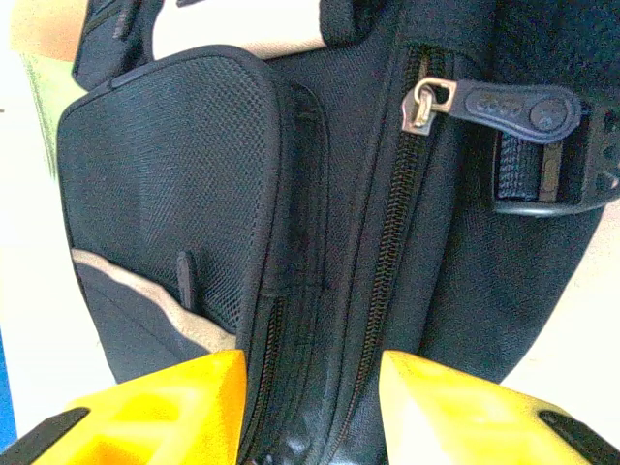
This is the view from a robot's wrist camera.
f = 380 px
For this image, is the camera closer to the point at [189, 402] or not, when compared with the point at [26, 398]? Reply YES or NO. YES
The point at [455, 388] is how far from the camera? Reply in plain English. The camera sees the point at [455, 388] at a depth of 7.2 cm.
How far from the point at [112, 403] is the point at [34, 451]? Reply in plain English. The 3D distance between the point at [34, 451] and the point at [112, 403] comes to 1.3 cm.
Work out how far the point at [427, 371] is from the camera's viewpoint. Reply in plain English. From where the picture was taken, the point at [427, 371] is about 7.9 cm away.
Distance from camera to the point at [222, 423]: does it exceed 16 cm? Reply YES or NO. NO
Q: distance between the point at [26, 398] and the point at [189, 402]? Reply in plain English. The segment joining the point at [26, 398] and the point at [189, 402] has a length of 72.9 cm.
Estimate how far from the lens the point at [112, 403] is. Reply in plain English. From the lens, the point at [112, 403] is about 6.6 cm away.
